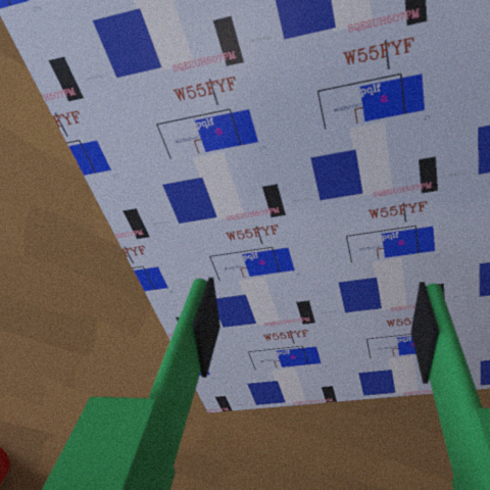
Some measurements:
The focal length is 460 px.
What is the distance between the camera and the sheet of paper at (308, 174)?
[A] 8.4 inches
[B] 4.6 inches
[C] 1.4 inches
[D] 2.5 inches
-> A
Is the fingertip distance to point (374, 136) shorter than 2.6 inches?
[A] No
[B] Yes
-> A
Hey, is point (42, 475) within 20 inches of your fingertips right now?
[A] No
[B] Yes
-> B
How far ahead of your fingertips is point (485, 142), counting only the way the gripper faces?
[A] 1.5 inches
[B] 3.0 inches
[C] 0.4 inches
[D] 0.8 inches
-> B
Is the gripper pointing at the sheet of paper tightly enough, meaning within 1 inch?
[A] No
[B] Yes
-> B
